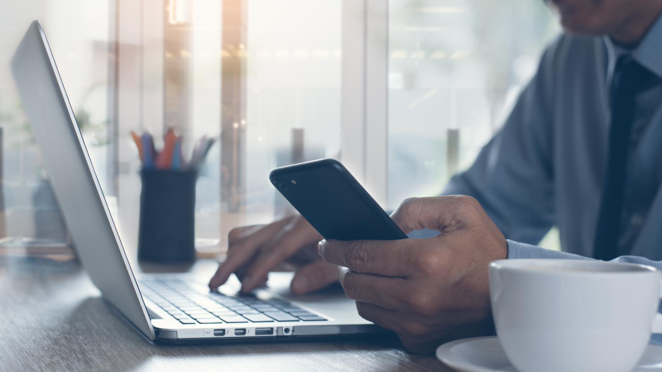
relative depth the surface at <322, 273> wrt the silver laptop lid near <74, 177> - 14.2 centimeters
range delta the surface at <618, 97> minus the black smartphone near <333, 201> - 32.9 centimeters
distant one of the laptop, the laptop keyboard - the laptop keyboard
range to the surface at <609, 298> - 28.7 centimeters
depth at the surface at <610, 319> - 28.9 centimeters
